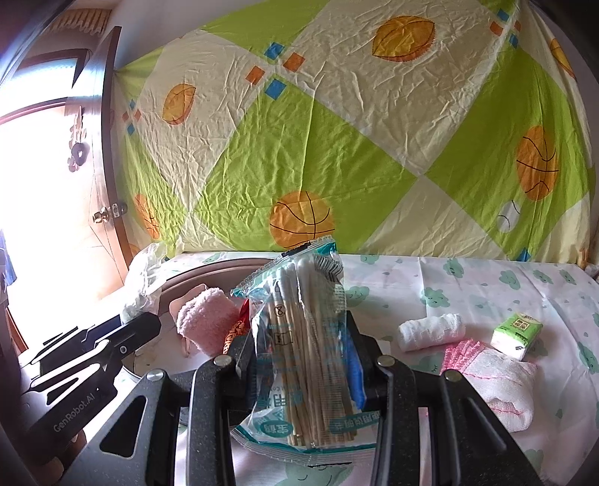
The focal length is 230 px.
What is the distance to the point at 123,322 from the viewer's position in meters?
0.116

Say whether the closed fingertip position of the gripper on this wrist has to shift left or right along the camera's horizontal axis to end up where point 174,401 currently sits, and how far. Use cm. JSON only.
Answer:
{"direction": "left", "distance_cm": 4.7}

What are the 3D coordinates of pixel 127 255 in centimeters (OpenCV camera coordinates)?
(-70.4, -0.5, 73.4)

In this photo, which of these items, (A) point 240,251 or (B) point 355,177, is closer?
(B) point 355,177

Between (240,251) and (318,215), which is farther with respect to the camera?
(240,251)

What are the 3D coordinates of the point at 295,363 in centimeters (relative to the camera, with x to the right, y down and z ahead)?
(-0.3, 4.5, 9.0)

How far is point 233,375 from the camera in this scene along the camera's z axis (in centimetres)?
7.3

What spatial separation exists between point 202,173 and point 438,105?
54.6 cm

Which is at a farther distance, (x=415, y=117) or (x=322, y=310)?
(x=415, y=117)

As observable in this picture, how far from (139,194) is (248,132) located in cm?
49.1

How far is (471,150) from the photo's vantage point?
0.313 m

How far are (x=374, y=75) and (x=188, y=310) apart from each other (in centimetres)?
47.8

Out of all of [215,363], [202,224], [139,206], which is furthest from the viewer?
[139,206]

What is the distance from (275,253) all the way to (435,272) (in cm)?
36.0

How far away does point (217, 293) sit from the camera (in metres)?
0.245

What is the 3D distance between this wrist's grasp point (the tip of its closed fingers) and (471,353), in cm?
18.4

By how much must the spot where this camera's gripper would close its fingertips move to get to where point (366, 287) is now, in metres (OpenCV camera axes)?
(0.104, 0.014, 0.238)

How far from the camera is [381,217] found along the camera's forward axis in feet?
1.440

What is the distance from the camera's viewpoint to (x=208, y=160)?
1.612 feet

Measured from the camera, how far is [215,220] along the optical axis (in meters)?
0.561

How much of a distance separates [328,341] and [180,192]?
0.625 meters

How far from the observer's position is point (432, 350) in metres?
0.212

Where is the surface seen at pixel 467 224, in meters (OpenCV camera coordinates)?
(0.338, -0.066, 0.381)

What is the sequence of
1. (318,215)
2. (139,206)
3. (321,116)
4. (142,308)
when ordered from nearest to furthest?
1. (142,308)
2. (321,116)
3. (318,215)
4. (139,206)

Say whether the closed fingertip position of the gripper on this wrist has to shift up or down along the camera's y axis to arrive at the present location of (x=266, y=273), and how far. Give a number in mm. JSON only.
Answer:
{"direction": "up", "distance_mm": 28}

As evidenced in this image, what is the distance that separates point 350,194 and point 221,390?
1.368 ft

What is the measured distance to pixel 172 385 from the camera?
0.065 meters
